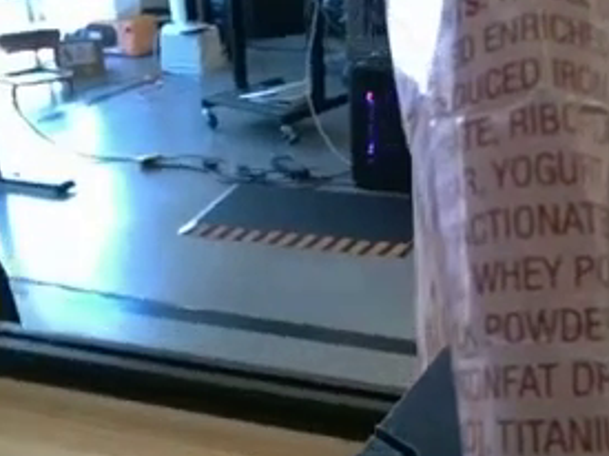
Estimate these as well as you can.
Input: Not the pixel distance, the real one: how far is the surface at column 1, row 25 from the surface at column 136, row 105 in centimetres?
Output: approx. 99 cm
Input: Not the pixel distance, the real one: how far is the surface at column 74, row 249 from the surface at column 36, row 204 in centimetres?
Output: approx. 48 cm
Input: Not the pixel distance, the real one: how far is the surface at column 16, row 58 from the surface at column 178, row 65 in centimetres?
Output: approx. 92 cm
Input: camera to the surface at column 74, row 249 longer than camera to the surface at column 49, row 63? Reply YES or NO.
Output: NO
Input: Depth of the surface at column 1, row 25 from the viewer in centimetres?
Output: approx. 451 cm
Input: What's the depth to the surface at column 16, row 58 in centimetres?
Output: approx. 443 cm
